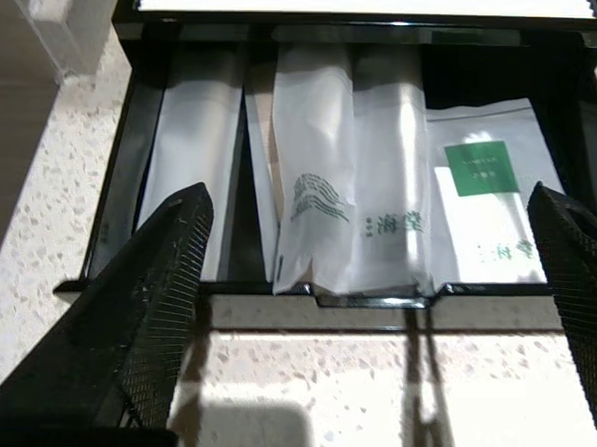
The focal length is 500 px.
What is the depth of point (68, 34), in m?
0.246
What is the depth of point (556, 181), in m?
0.223
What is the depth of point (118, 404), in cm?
6.8
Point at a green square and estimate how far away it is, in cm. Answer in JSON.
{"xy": [481, 170], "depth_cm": 22.3}
